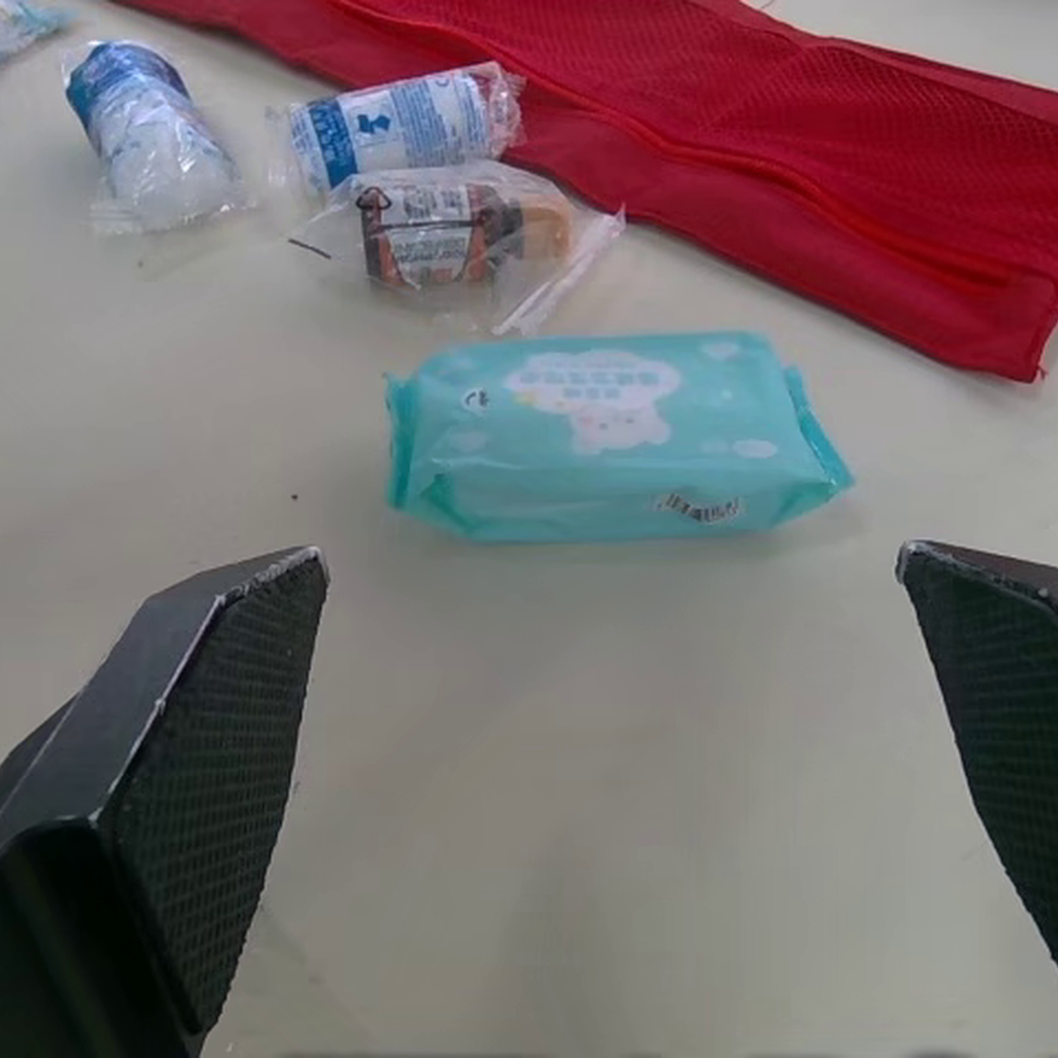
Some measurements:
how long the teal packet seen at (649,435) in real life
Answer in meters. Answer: 0.100m
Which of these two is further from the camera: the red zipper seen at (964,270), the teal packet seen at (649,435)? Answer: the red zipper
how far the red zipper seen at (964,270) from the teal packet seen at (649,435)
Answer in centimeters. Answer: 14.7cm
